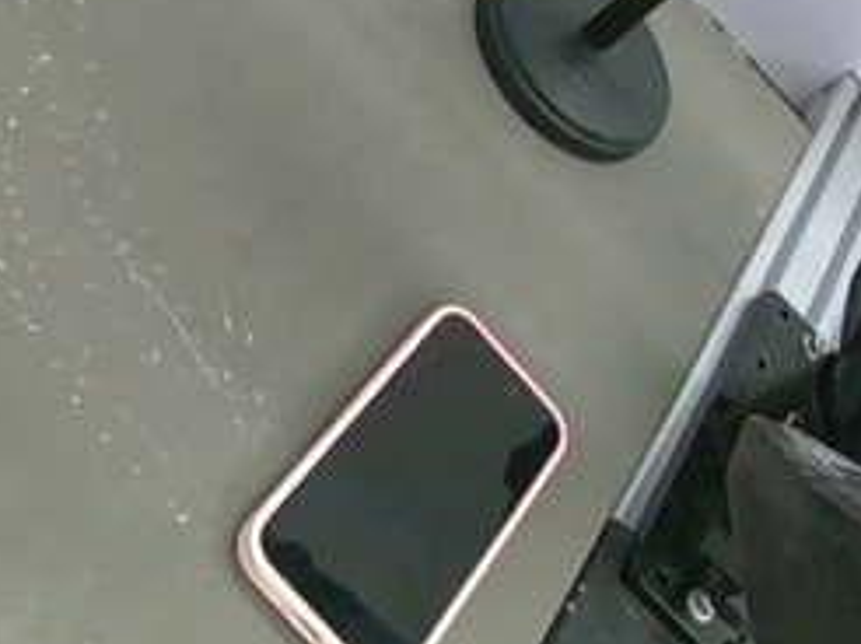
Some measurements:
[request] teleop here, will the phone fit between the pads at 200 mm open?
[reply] Yes
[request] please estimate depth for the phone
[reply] Around 478 mm
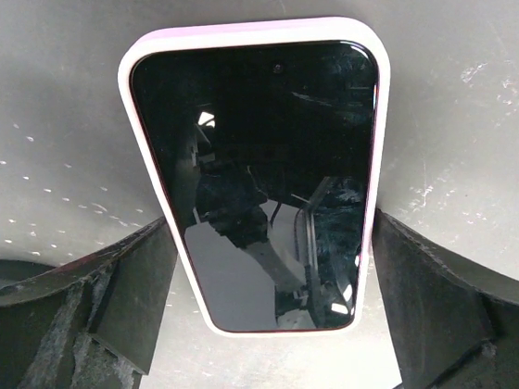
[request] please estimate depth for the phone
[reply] Around 113 mm
